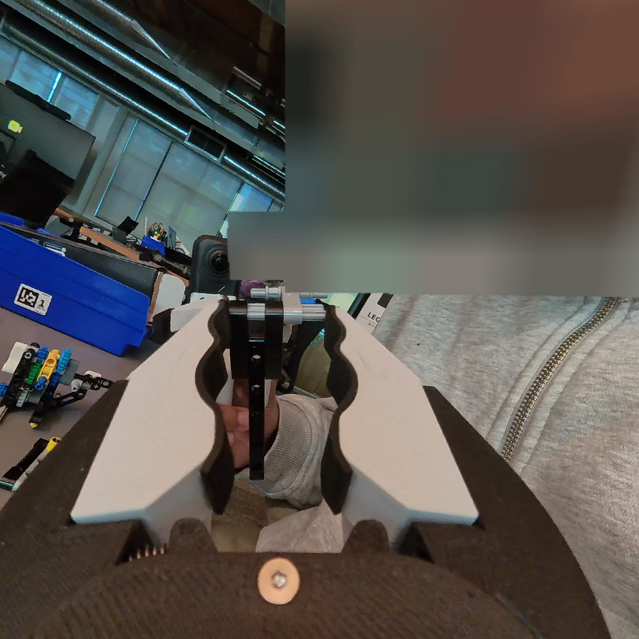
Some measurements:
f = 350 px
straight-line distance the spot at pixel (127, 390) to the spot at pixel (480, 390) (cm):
21
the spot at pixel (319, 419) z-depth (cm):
33
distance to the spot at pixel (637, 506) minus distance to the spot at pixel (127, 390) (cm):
5
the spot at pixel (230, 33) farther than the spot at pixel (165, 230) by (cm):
121
